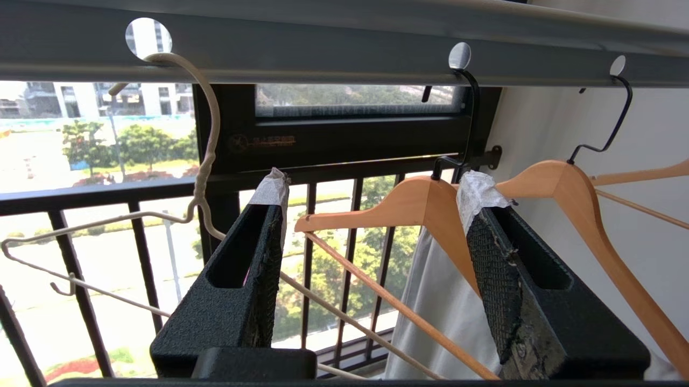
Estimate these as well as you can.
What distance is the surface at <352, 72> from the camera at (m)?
0.239 m
